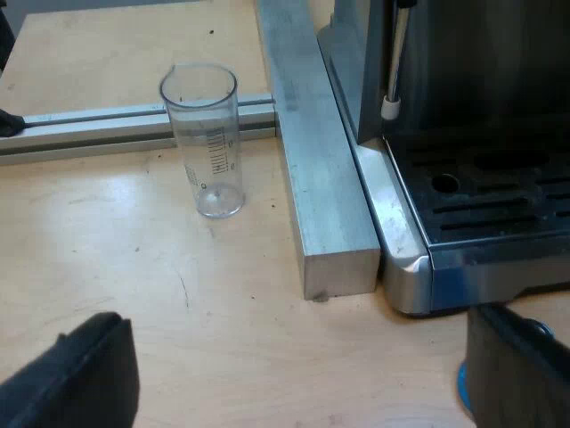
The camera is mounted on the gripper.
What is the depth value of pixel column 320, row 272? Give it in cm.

~36.2 centimeters.

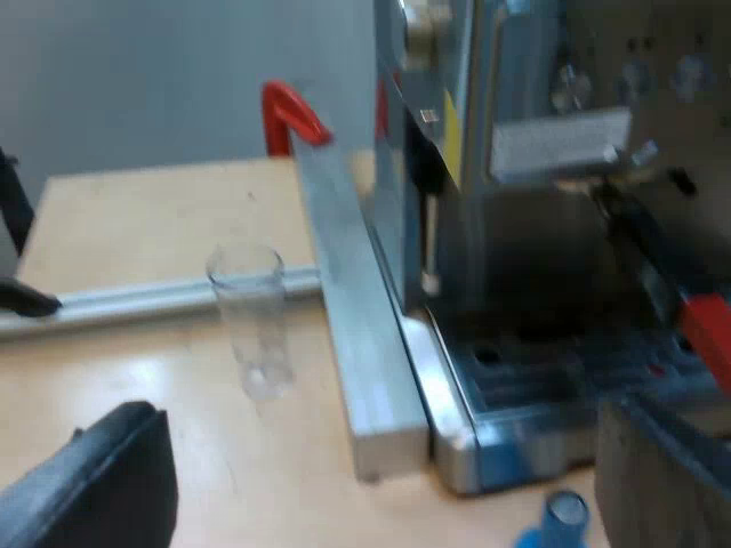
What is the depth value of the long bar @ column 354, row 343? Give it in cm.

~51.6 centimeters.

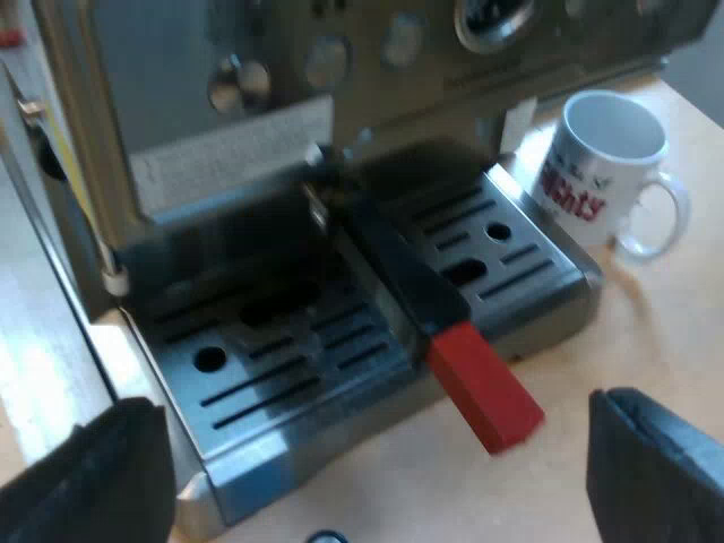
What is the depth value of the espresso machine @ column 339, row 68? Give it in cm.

~22.1 centimeters.

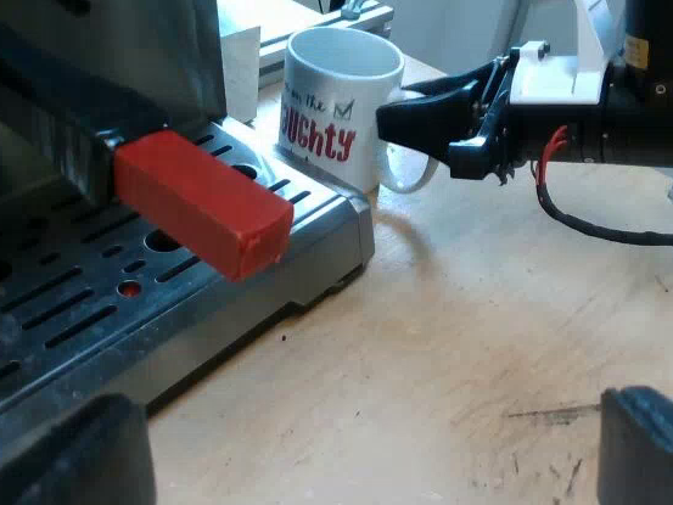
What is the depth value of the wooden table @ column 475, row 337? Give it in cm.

~43.9 centimeters.

